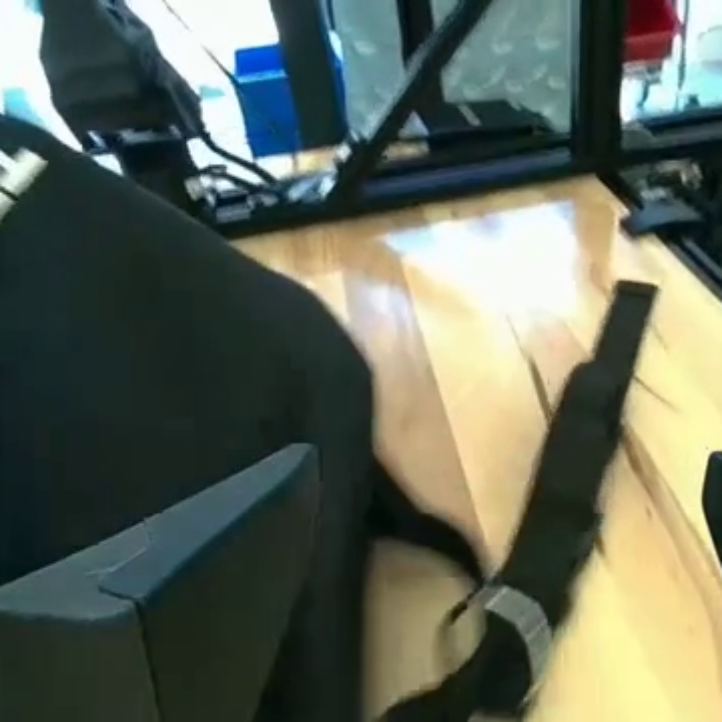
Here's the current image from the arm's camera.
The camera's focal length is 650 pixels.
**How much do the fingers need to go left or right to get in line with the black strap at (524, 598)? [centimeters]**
1.4 centimeters to the right

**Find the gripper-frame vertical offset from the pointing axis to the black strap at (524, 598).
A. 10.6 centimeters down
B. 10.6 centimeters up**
A.

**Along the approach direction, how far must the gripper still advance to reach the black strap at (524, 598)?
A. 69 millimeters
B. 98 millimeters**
B.

